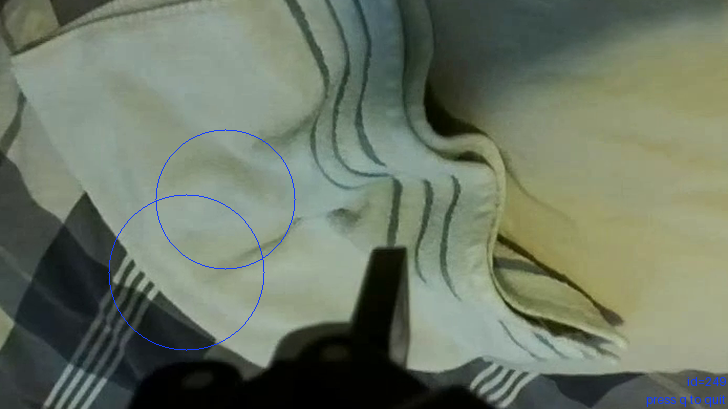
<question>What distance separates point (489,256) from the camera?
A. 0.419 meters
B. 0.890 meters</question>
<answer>A</answer>
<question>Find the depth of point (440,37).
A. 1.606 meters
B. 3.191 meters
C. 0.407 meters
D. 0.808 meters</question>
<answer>C</answer>
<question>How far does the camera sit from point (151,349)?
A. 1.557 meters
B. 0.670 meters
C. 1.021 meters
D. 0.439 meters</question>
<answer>B</answer>
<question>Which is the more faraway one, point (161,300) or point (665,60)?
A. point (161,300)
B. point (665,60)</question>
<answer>A</answer>
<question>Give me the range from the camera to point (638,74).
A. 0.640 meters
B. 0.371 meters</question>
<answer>B</answer>
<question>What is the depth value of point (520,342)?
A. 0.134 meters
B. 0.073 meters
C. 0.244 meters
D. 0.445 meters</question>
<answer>D</answer>
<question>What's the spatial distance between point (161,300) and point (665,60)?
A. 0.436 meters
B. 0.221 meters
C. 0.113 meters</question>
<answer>A</answer>
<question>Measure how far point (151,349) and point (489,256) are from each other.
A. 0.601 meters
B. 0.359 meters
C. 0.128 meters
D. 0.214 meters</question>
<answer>B</answer>
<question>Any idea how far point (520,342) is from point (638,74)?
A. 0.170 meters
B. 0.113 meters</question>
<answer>A</answer>
